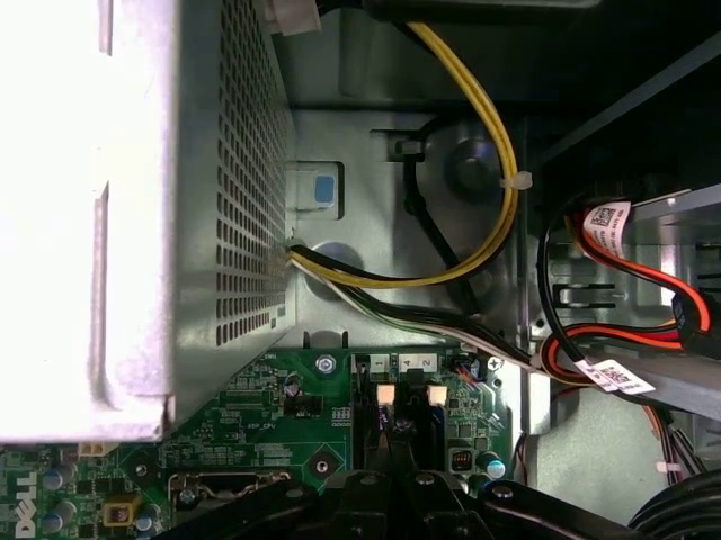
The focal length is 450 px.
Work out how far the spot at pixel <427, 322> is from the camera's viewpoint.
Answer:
About 19.2 centimetres.
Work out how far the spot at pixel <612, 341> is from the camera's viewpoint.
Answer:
About 15.6 centimetres.
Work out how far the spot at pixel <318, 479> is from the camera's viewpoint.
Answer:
About 19.0 centimetres.
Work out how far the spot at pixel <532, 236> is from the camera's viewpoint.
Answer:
About 20.5 centimetres.
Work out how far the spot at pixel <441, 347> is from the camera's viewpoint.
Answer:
About 19.7 centimetres.
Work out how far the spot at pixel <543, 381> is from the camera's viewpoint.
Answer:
About 20.1 centimetres.
